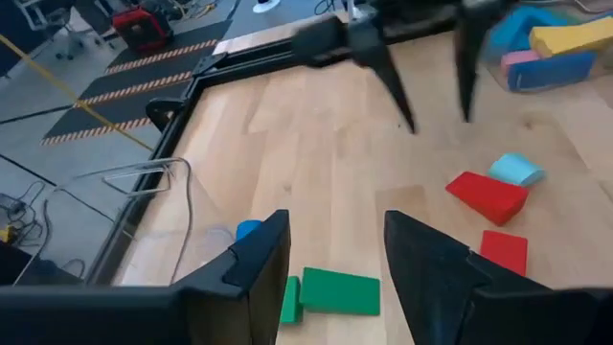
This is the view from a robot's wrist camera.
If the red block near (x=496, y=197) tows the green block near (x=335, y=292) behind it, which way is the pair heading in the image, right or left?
right

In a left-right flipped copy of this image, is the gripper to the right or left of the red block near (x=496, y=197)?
right

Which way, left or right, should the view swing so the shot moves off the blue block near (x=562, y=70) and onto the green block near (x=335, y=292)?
left

